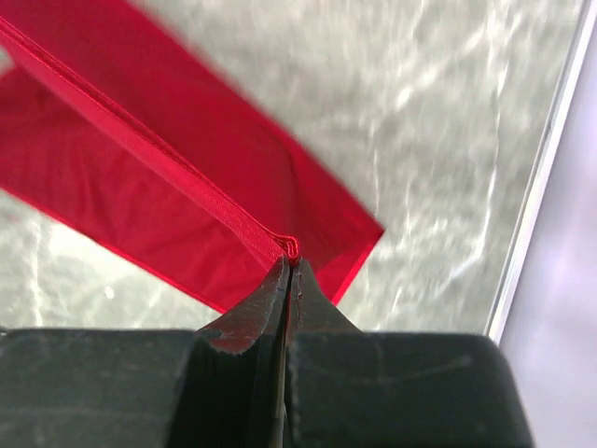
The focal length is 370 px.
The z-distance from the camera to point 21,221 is 41 cm.
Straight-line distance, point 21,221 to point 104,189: 11 cm.
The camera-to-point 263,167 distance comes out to 38 cm.
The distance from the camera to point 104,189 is 40 cm.
